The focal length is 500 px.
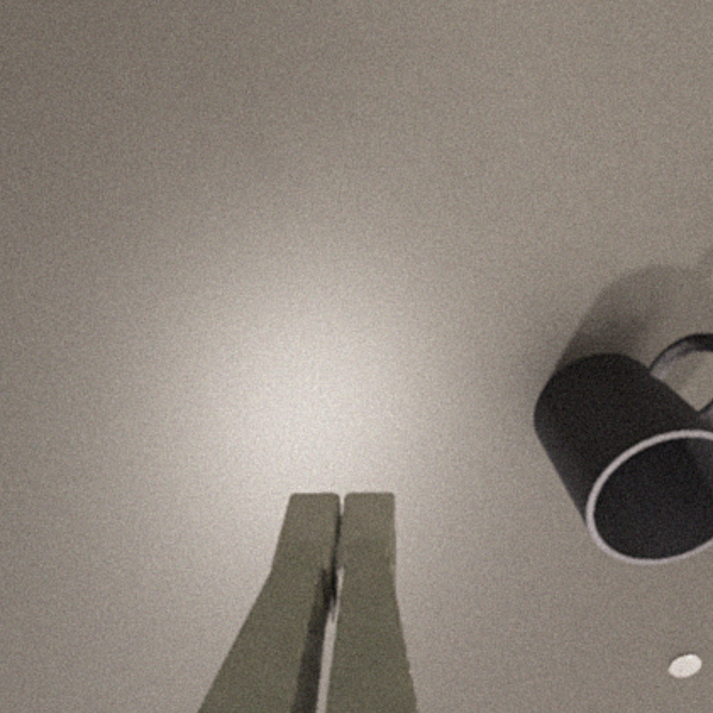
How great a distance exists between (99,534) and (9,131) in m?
0.24

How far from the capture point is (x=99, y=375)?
0.958 ft

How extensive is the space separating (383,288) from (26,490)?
0.25 metres

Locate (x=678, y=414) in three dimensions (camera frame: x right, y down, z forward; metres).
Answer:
(0.149, 0.027, 0.222)

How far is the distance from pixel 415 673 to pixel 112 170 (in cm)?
40.4

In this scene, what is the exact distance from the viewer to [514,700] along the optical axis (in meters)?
0.42

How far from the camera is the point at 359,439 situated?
0.31m

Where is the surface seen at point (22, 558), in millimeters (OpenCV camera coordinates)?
(-213, 129, 351)

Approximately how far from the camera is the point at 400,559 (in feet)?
1.15

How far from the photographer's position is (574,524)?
0.34 metres

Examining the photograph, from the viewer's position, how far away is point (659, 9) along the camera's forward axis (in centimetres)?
20.7

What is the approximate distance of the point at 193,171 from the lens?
244 millimetres

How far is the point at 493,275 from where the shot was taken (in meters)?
0.26

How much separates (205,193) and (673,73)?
0.757 feet
